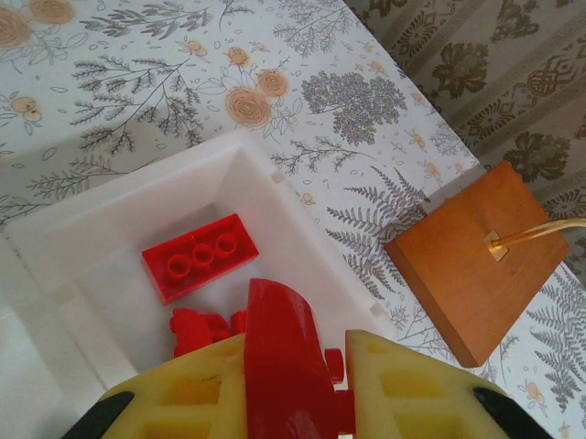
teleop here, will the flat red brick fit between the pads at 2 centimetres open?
No

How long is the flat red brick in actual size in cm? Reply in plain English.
About 6.4 centimetres, I think.

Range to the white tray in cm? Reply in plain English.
The white tray sits about 19.2 centimetres away.

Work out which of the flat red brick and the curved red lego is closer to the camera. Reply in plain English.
The curved red lego is in front.

